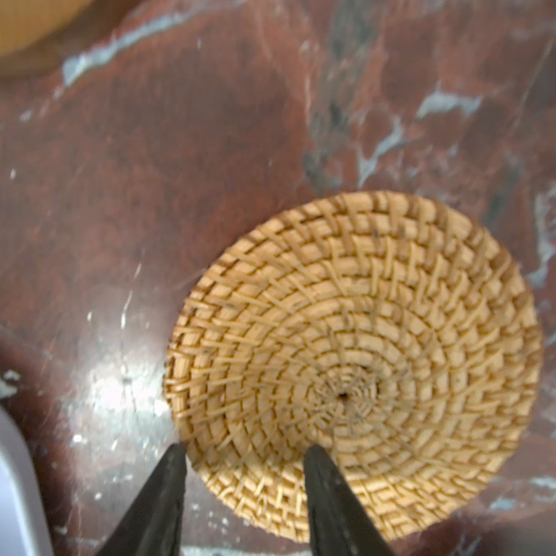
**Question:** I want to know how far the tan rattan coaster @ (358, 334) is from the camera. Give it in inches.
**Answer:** 3.3 inches

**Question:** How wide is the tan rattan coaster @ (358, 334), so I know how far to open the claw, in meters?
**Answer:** 0.102 meters

